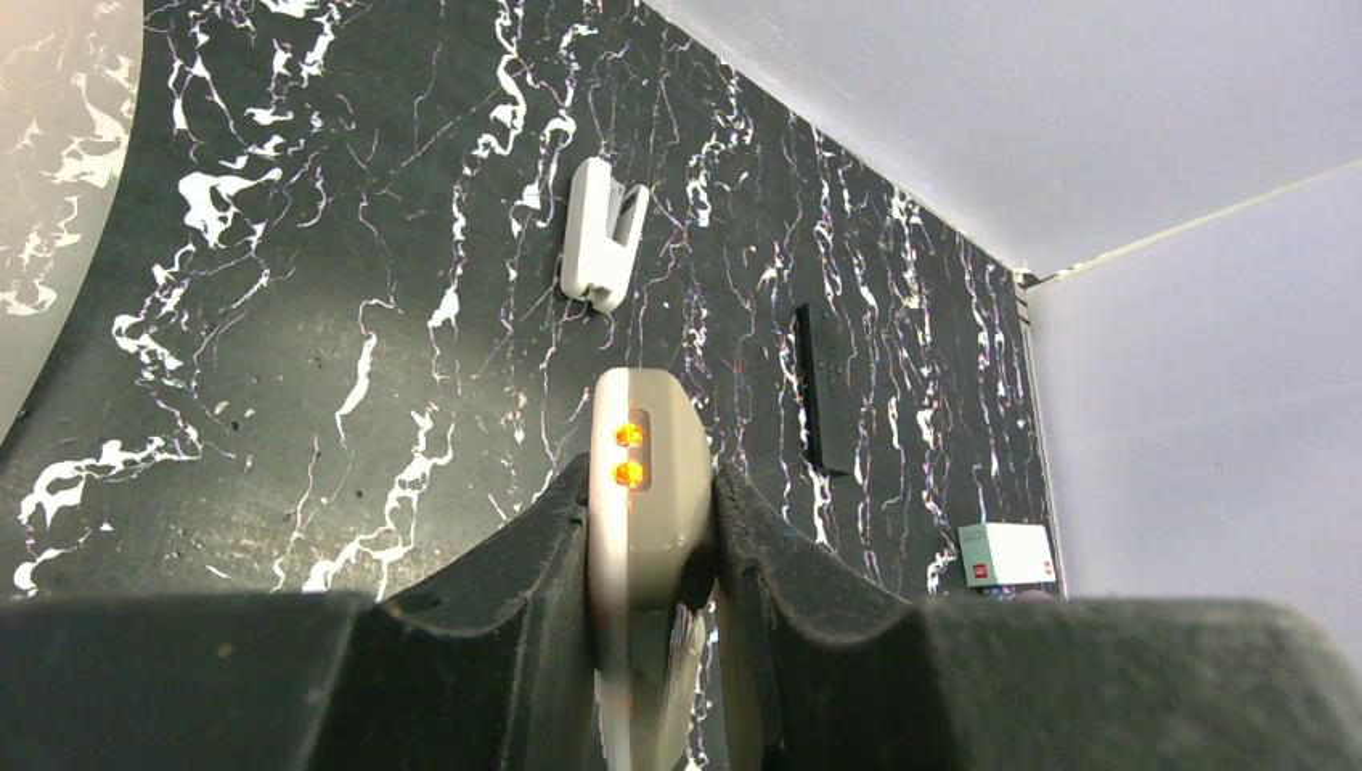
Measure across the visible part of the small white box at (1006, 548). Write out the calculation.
Real span ≈ 5.5 cm
Edge pixels: (1005, 524), (1009, 583)
Span in pixels = √((1009 - 1005)² + (583 - 524)²) = 59 px
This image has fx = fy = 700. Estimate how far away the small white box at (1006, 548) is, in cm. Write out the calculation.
Depth = focal length × real span / span in pixels = 700 × 5.5 / 59 = 65.3 cm
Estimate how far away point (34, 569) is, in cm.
26.3
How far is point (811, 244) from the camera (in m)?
0.653
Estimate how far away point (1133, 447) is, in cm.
81.5
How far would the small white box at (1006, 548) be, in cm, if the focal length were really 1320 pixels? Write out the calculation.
Depth = focal length × real span / span in pixels = 1320 × 5.5 / 59 = 123.1 cm
